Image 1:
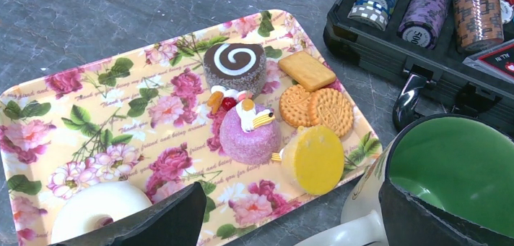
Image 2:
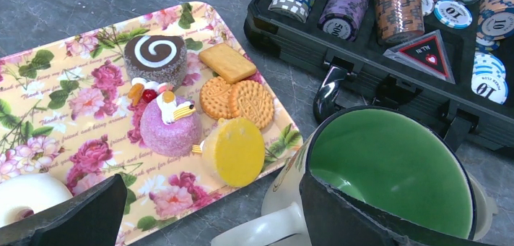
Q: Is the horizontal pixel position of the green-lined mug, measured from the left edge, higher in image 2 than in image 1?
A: no
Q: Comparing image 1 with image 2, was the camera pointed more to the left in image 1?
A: yes
